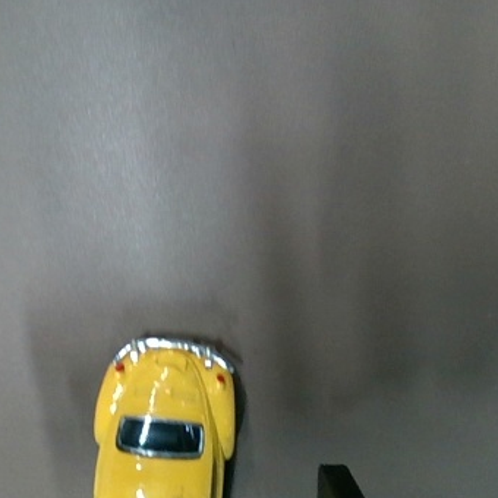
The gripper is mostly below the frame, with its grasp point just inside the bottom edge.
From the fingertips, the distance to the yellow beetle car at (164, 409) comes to 1.9 centimetres.
